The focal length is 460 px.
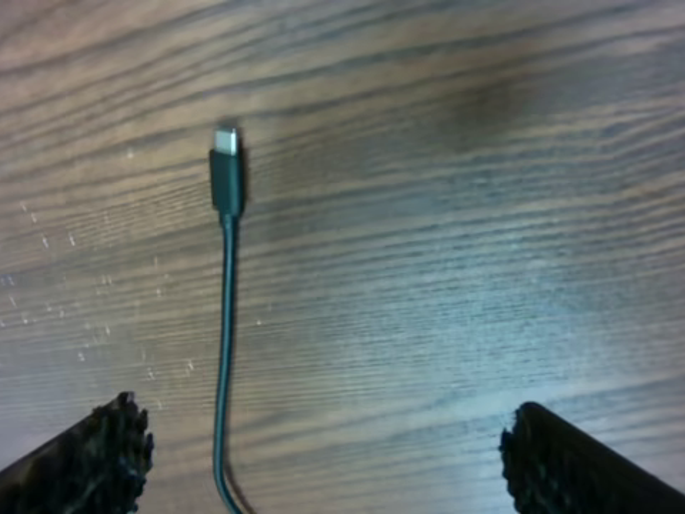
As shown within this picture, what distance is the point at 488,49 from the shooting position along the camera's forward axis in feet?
0.410

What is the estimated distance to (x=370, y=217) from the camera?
15.3 centimetres

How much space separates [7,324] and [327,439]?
15.4 centimetres

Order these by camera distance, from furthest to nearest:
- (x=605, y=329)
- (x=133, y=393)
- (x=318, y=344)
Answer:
(x=133, y=393), (x=318, y=344), (x=605, y=329)

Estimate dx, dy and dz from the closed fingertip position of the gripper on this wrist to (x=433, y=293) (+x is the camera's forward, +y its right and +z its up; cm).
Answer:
(6.7, 3.3, 2.2)

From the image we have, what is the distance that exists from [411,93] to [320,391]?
122 mm

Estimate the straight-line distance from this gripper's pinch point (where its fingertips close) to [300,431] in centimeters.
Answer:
12.0

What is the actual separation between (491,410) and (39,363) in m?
0.204

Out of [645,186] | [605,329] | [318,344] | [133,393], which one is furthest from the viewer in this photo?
[133,393]

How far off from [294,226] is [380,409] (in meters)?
0.086

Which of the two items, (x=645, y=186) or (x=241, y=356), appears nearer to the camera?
(x=645, y=186)

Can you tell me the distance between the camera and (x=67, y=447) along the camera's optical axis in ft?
0.226

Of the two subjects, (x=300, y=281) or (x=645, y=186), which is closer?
(x=645, y=186)

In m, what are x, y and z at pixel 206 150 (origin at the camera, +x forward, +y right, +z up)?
(0.152, -0.045, 0.035)

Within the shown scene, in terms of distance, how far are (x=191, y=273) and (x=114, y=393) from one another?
0.280 feet

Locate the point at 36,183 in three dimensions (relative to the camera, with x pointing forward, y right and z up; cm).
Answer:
(16.9, -11.4, 2.7)

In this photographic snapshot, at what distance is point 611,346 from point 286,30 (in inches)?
5.81

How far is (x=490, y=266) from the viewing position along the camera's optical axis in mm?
154

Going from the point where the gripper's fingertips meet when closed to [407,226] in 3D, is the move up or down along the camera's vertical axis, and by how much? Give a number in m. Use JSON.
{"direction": "up", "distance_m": 0.045}

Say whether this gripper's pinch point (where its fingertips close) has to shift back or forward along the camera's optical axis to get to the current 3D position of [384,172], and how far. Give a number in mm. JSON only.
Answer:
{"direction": "forward", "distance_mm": 51}

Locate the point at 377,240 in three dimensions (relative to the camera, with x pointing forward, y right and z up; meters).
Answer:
(0.156, 0.012, 0.005)

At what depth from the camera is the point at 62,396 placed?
22.2 cm

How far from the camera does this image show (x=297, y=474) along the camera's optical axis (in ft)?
0.718

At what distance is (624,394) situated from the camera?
168mm

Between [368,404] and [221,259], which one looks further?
[368,404]

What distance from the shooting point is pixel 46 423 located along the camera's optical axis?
0.768 feet

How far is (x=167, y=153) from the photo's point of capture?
155 mm
